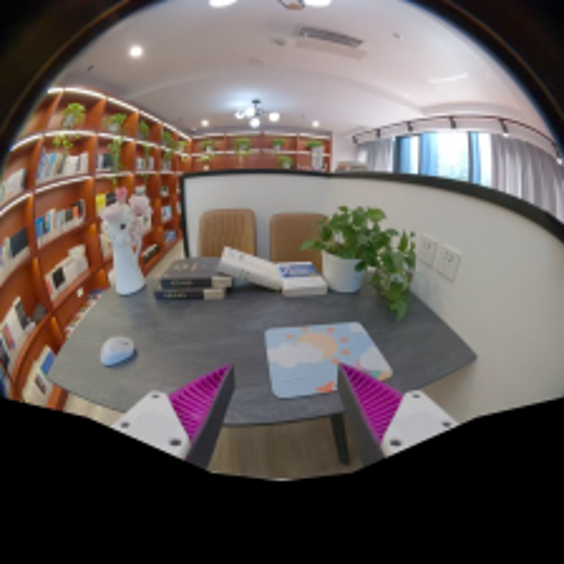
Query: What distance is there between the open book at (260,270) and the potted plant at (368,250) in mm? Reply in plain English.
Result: The direct distance between the open book at (260,270) and the potted plant at (368,250) works out to 350 mm.
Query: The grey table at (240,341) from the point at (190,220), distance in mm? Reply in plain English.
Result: Measured point to point, the grey table at (240,341) and the point at (190,220) are 1371 mm apart.
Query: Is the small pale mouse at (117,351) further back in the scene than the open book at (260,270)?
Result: no
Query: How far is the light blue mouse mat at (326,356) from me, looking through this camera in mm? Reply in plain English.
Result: The light blue mouse mat at (326,356) has a depth from the camera of 462 mm.
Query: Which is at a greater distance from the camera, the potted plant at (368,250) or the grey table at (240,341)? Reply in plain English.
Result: Of the potted plant at (368,250) and the grey table at (240,341), the one farther from the camera is the potted plant.
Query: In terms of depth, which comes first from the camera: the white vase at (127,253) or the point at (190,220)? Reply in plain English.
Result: Between the white vase at (127,253) and the point at (190,220), the one closer to the camera is the white vase at (127,253).
